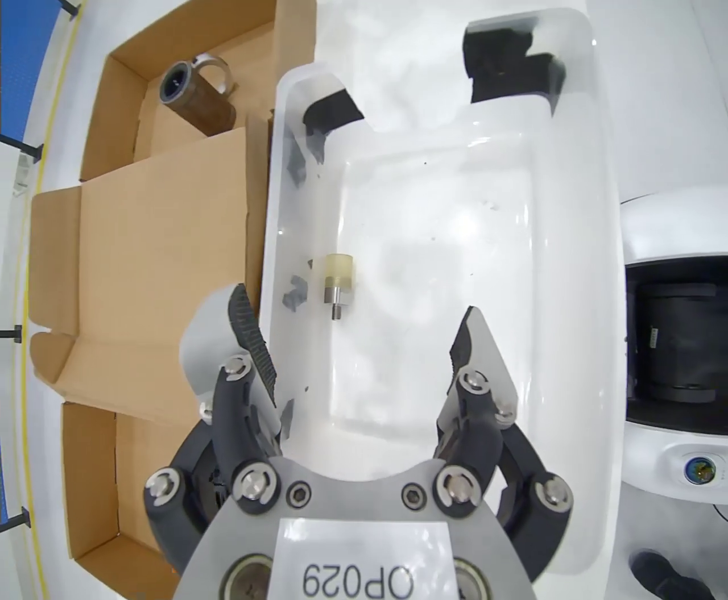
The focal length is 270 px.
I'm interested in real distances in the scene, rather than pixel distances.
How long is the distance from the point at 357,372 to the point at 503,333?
0.423 ft

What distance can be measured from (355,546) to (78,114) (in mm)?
1061

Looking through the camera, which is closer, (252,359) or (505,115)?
(252,359)

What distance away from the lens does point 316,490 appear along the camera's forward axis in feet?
0.201

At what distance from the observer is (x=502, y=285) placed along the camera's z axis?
22.1 cm

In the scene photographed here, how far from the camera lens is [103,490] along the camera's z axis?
34.0 cm

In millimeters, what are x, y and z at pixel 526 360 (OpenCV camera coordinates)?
(139, 44, 211)

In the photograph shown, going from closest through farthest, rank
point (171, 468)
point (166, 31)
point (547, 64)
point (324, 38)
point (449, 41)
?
point (171, 468) < point (547, 64) < point (449, 41) < point (324, 38) < point (166, 31)

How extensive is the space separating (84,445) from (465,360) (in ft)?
1.580

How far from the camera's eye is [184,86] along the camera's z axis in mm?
270

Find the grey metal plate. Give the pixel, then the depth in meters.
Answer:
(250, 545), 0.053 meters

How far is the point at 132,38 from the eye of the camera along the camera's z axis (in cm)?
34.4

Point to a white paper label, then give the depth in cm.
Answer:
(356, 579), 4.8 cm

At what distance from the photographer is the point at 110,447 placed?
356 millimetres

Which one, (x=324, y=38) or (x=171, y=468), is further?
(x=324, y=38)

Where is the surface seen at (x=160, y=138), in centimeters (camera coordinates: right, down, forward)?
(-28.0, -24.5, 38.3)

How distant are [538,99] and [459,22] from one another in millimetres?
149

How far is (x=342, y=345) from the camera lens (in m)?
0.261

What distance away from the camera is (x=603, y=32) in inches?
8.25
